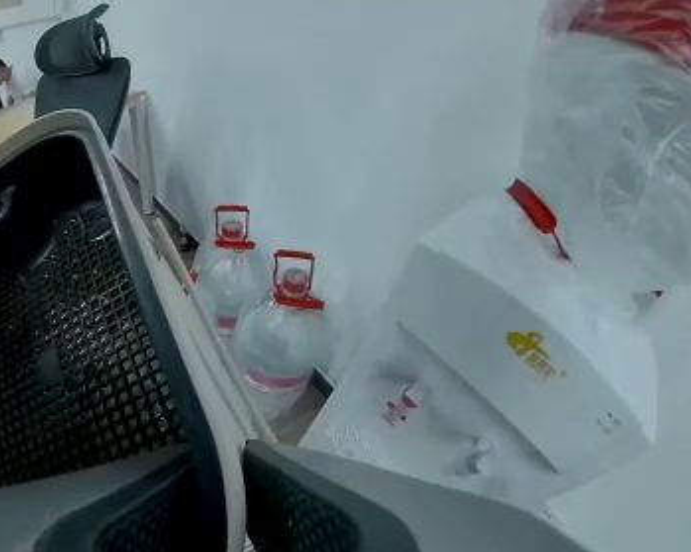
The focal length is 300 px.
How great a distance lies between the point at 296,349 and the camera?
744 mm

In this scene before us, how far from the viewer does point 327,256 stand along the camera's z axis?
0.816 m

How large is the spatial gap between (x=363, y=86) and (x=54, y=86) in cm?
86.0

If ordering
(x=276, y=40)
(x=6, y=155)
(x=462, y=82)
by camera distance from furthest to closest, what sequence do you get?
(x=276, y=40) → (x=462, y=82) → (x=6, y=155)

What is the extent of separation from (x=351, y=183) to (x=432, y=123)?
224 mm

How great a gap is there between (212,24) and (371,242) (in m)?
0.855

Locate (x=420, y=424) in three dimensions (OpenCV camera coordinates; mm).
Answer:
(118, 209, 423)

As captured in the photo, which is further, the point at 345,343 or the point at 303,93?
the point at 345,343

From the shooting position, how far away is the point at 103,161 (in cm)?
9.9

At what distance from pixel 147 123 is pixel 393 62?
56.00 inches

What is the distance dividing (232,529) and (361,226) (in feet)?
2.234

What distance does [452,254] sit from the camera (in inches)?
11.72

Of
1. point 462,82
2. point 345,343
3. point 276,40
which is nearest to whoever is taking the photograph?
point 462,82

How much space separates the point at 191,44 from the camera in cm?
84.7

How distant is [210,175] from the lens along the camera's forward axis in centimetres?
106.9

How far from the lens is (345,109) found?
628mm

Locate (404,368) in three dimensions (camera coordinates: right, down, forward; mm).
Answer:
(81, 119, 396)

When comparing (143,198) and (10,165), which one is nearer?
(10,165)

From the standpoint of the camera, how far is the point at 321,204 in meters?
0.769

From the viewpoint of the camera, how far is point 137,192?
170.8 centimetres

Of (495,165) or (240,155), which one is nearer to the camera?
(495,165)

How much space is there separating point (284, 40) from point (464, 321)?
29.37 inches

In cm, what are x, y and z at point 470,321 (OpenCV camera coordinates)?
(12.2, 4.2, 30.0)
